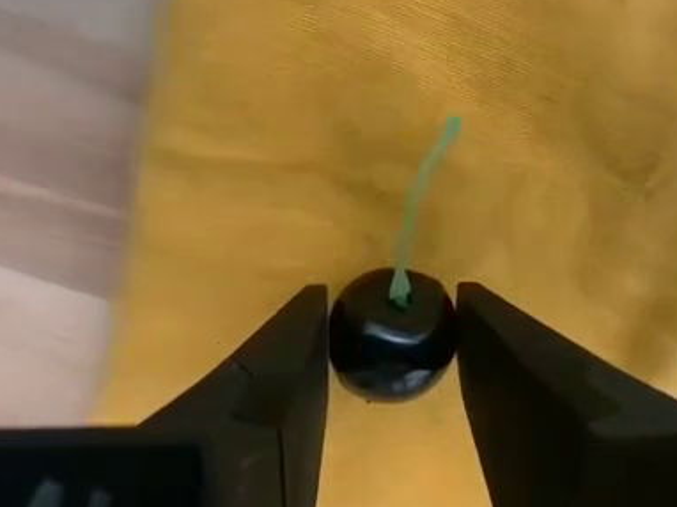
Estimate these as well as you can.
Input: I need to point straight at the yellow cloth at pixel (511,101). How much left/right, how much up/down?
a) right: 2.0 cm and down: 3.7 cm
b) left: 2.0 cm and up: 3.7 cm
c) left: 2.0 cm and down: 3.7 cm
d) right: 2.0 cm and up: 3.7 cm
Output: d)
Input: what's the forward distance to the yellow cloth at pixel (511,101) from the fingertips along the approach axis
Output: 1.2 cm
Input: What's the depth of the small dark cherry at pixel (390,339) in this frame?
a) 7.0 cm
b) 3.5 cm
c) 10.1 cm
d) 4.9 cm
Output: c)
